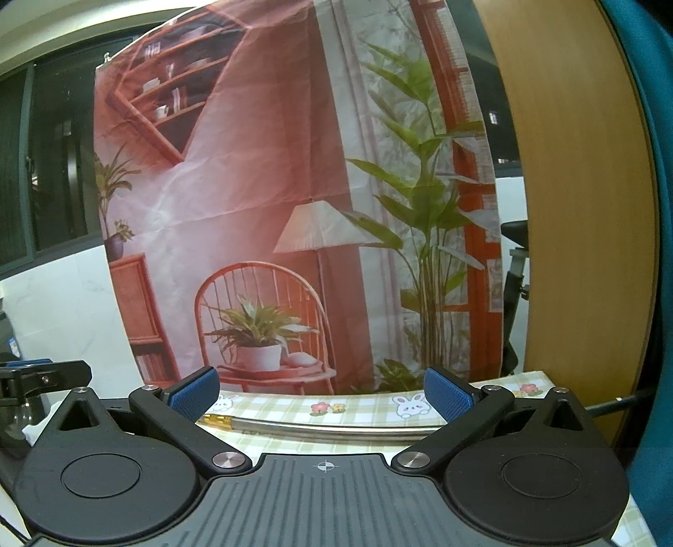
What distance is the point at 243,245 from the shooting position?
874 mm

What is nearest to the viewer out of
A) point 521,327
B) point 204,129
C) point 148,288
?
point 204,129

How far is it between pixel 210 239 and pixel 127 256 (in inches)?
13.85

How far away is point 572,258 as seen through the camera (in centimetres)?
50.0

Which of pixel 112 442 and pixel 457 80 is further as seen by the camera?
pixel 457 80

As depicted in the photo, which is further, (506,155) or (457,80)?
(506,155)

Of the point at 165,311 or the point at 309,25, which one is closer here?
the point at 309,25

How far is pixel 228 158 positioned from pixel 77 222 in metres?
1.305

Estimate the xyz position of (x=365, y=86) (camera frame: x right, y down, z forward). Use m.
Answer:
(0.112, -0.565, 0.722)

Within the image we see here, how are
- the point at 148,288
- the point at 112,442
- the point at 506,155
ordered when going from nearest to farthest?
the point at 112,442
the point at 148,288
the point at 506,155

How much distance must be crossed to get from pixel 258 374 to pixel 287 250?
0.409 metres

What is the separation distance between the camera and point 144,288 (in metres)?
0.950

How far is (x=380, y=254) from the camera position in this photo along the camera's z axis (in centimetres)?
83.1

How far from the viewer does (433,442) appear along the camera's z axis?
0.063m

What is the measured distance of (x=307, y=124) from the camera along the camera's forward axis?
2.519ft

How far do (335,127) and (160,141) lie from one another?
0.561 metres

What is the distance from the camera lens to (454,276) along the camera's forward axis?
813 millimetres

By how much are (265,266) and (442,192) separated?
532 millimetres

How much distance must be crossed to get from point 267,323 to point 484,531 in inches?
35.92

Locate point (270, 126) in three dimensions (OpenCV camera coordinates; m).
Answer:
(-0.151, -0.464, 0.780)

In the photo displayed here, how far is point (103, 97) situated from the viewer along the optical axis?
2.657ft

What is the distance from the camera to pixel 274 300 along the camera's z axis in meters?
0.903

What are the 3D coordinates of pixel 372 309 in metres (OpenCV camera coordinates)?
(0.135, 0.045, 0.873)
